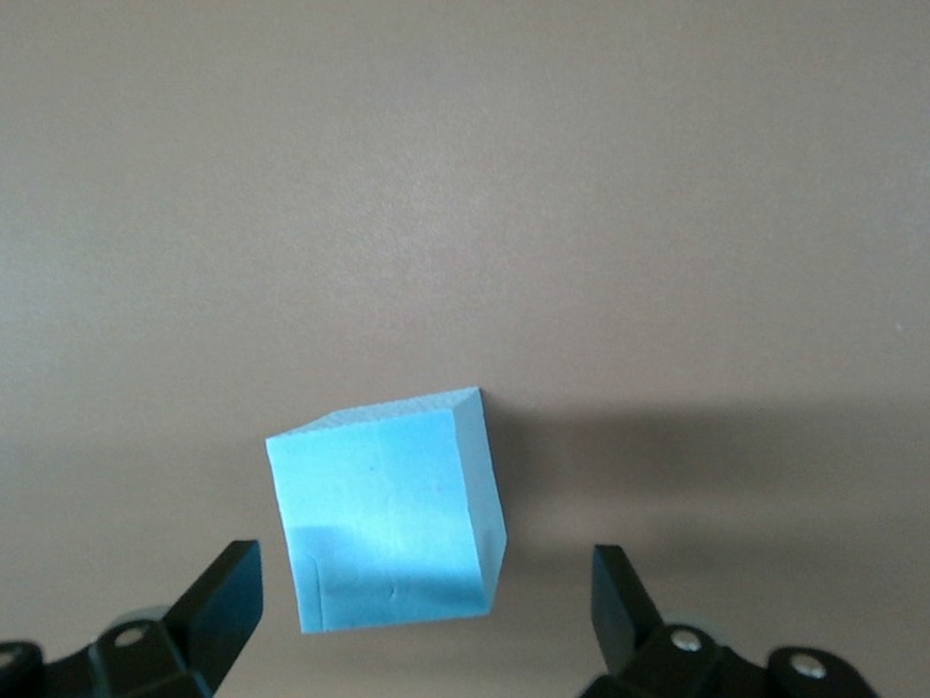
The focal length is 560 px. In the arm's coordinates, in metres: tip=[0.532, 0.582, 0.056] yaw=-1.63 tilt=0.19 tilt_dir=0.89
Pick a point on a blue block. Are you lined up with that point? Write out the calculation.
Blue block: at (385, 511)
Going straight down, the gripper lands at: (431, 556)
Error right in the image ≈ -0.010 m
Error up in the image ≈ 0.017 m
Image right, in the arm's axes = (cos(yaw), sin(yaw)) = (cos(-1.63), sin(-1.63)) = (-0.059, -0.998)
Image up, in the arm's axes = (-sin(yaw), cos(yaw)) = (0.998, -0.059)
Move = error right · image right + error up · image up = -0.010 · (-0.059, -0.998) + 0.017 · (0.998, -0.059) = (0.018, 0.009) m
Goal = tip + move = (0.532, 0.582) + (0.018, 0.009) = (0.550, 0.591) m
Length of the move = √(0.018² + 0.009²) = 0.02012 m
Lined up (within 0.02 m)? 0.02012 ≥ 0.02, so no
